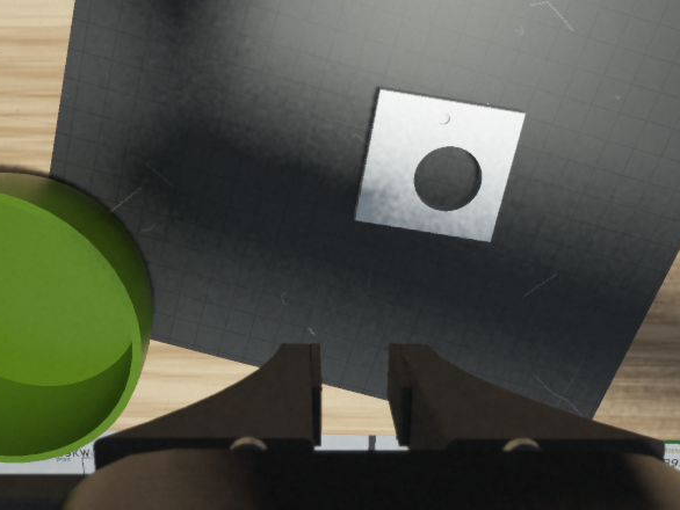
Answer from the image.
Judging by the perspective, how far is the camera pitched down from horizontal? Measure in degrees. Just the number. 67
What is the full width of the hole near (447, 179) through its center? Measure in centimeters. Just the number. 3.3
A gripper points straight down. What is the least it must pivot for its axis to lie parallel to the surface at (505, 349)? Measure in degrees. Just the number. 90
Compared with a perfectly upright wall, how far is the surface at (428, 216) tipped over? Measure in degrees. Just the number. 89
